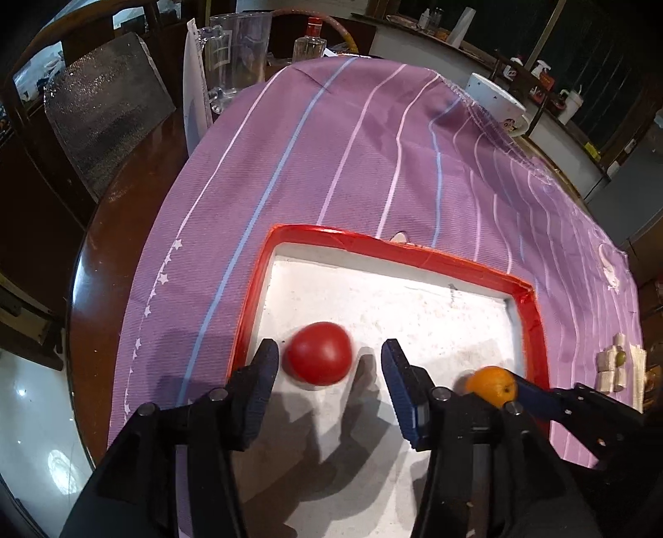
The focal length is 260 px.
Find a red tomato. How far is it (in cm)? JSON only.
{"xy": [319, 358], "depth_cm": 10.6}
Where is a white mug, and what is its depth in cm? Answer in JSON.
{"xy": [497, 104], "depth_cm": 23.7}
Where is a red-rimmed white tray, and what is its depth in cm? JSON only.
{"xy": [398, 248], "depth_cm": 14.4}
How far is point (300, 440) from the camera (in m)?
0.11
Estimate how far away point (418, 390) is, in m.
0.08
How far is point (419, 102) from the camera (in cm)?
23.5
